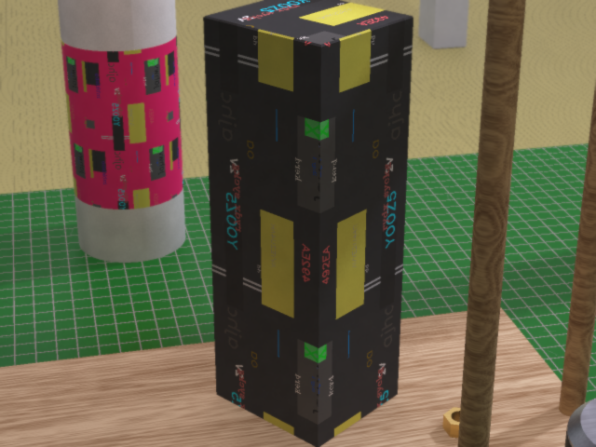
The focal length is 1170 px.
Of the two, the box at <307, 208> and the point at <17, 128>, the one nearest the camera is the box at <307, 208>.
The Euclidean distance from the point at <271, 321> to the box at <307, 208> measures 7.5 centimeters.
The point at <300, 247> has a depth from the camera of 56.4 centimeters.
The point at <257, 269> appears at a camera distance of 59.1 centimeters.
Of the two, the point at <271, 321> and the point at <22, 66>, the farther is the point at <22, 66>.
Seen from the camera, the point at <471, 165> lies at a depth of 96.4 centimeters.
